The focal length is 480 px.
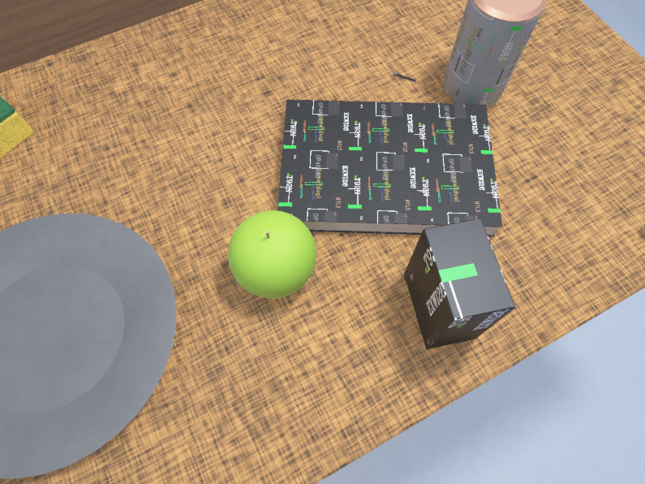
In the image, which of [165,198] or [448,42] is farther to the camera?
[448,42]

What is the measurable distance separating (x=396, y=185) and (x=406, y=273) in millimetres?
86

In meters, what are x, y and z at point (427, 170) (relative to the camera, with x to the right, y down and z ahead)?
(0.102, -0.069, 0.462)

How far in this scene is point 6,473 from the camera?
1.187 ft

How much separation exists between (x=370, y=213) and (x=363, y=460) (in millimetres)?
814

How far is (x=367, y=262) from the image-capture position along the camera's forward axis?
447mm

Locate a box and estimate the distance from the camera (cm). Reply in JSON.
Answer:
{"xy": [456, 283], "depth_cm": 33.5}

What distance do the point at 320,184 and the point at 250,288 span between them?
0.415 feet

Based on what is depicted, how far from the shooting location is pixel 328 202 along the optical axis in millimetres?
448

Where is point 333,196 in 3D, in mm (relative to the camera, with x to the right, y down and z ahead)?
(10, -43, 450)

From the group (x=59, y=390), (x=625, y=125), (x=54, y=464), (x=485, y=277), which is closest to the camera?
(x=485, y=277)

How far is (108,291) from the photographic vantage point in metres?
0.43

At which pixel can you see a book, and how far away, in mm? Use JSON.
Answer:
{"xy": [387, 166], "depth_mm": 464}

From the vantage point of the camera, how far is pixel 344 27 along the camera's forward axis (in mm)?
572

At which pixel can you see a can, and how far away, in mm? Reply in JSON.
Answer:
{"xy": [489, 47], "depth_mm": 441}

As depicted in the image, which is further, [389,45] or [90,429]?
[389,45]

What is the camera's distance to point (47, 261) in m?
0.44

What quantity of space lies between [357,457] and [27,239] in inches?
13.97

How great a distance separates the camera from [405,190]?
45.3 centimetres

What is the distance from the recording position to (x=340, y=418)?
1.280 ft
